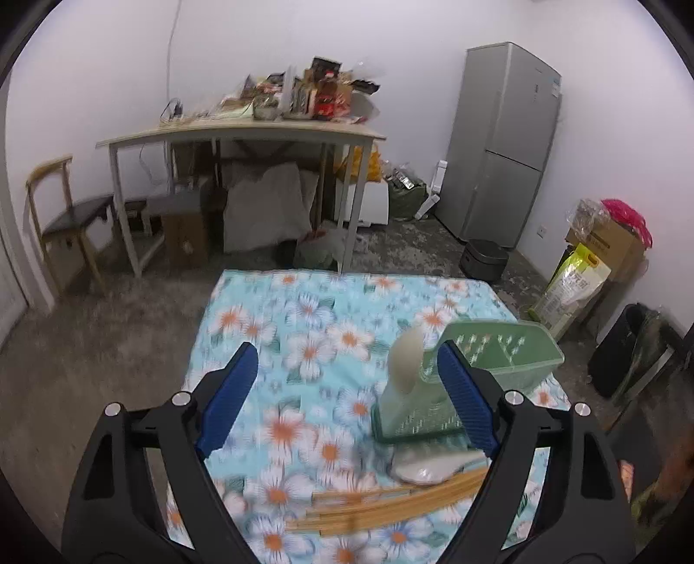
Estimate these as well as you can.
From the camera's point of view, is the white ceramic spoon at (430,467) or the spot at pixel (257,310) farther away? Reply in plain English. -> Of the spot at pixel (257,310) and the white ceramic spoon at (430,467), the more distant from the viewpoint is the spot at pixel (257,310).
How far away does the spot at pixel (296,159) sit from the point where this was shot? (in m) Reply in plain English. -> Judging by eye, the spot at pixel (296,159) is 1.65 m from the camera.
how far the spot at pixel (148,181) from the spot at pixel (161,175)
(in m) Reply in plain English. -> The straight-line distance between the spot at pixel (148,181) and the spot at pixel (161,175) is 0.14 m.
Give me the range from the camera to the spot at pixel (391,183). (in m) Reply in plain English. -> Judging by eye, the spot at pixel (391,183) is 1.90 m from the camera.
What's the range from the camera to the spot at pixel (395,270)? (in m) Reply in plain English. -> The camera sees the spot at pixel (395,270) at a depth of 1.48 m.
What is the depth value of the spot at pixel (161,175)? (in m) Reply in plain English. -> Judging by eye, the spot at pixel (161,175) is 1.46 m from the camera.
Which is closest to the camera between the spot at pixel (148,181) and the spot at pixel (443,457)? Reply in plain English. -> Between the spot at pixel (148,181) and the spot at pixel (443,457), the one that comes first in depth is the spot at pixel (443,457).
